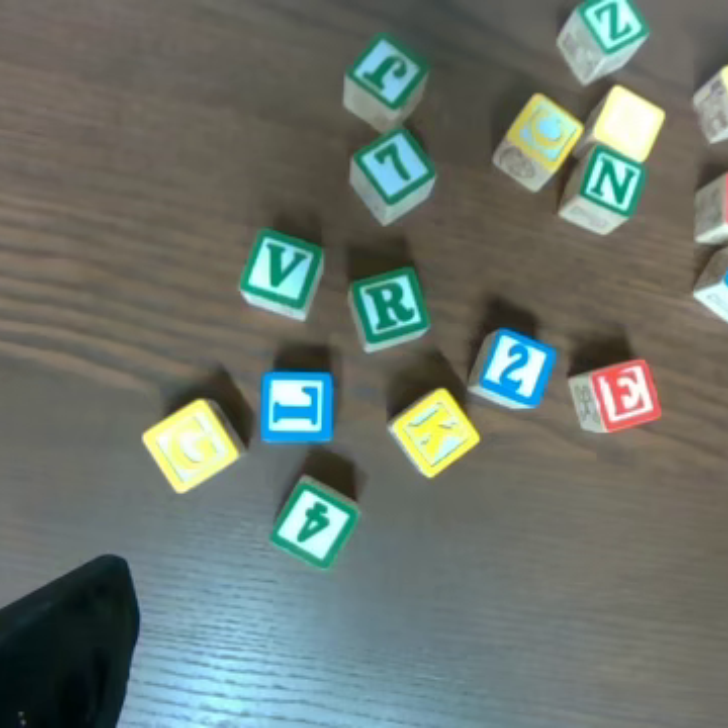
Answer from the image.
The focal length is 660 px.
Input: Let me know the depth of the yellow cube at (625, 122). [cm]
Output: about 32.5 cm
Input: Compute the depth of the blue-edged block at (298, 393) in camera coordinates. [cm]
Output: about 28.7 cm
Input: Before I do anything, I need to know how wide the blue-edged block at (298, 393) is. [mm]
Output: about 30 mm
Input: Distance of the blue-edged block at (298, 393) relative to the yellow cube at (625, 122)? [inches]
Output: about 8.1 in
